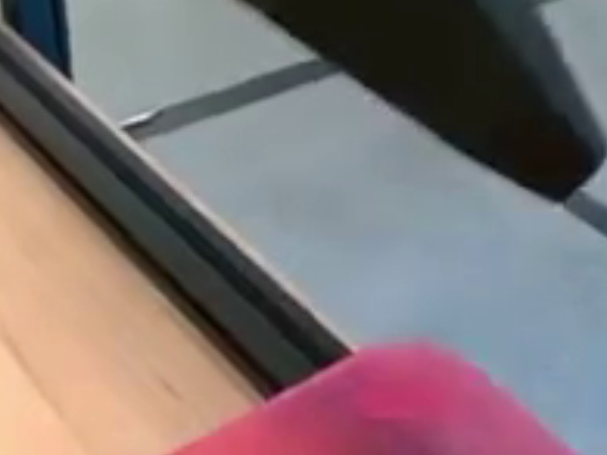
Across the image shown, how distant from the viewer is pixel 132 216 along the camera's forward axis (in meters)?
0.336

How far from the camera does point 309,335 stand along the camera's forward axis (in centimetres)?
29.1

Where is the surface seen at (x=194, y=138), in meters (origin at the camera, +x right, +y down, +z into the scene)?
(-0.207, -0.164, 1.959)

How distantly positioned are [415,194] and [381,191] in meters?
0.063

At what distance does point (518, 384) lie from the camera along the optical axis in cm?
151.9

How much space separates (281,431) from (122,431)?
0.260 feet

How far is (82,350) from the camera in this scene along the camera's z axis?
29.8cm

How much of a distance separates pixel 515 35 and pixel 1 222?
245mm

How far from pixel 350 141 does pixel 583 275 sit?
53.0 cm

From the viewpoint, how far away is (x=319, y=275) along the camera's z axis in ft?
5.490

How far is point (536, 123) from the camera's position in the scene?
133mm

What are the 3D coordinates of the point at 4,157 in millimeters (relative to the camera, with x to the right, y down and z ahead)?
(-108, -24, 369)

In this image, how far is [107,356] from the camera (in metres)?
0.297

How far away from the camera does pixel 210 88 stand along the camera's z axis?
2.094 meters

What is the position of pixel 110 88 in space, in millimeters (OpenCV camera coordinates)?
(-384, -270, 2058)

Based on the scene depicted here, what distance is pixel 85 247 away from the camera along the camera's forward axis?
334mm
